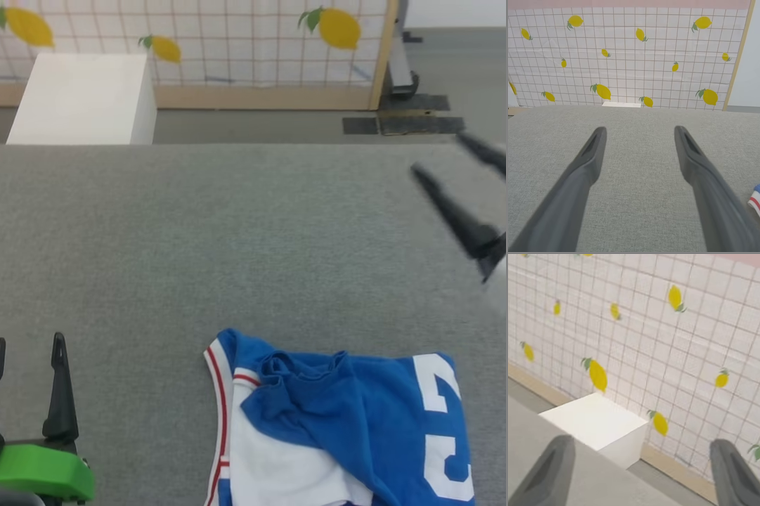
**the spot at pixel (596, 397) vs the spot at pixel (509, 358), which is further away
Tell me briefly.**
That would be the spot at pixel (509, 358).

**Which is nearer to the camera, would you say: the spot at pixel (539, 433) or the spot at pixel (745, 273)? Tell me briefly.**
The spot at pixel (539, 433) is closer.

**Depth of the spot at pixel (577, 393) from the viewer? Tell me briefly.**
Maybe 119.2 cm.

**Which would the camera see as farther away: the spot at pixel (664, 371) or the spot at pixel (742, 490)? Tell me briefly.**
The spot at pixel (664, 371) is further away.

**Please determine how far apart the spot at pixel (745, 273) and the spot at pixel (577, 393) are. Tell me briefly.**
Somewhere around 66.3 cm.

